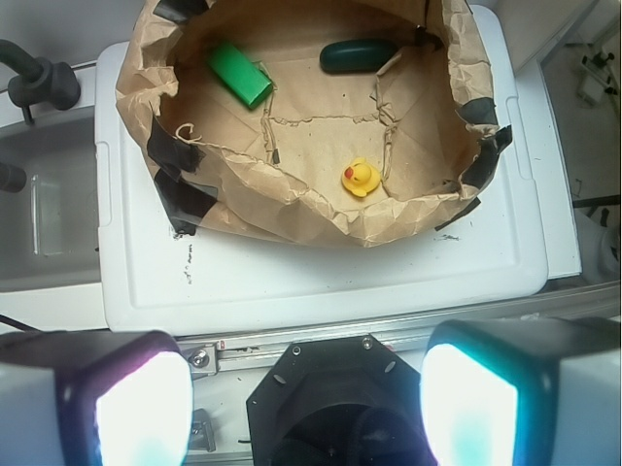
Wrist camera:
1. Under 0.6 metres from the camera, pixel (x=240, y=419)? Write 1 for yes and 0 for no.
1
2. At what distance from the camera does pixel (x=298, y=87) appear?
0.307 metres.
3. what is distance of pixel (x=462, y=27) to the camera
0.193 metres.
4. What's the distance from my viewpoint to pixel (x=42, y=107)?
0.326 metres.
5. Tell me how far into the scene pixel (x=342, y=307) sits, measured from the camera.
0.287 metres.
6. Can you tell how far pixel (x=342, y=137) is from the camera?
0.303 metres.
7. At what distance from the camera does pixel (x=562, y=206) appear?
0.292 metres.
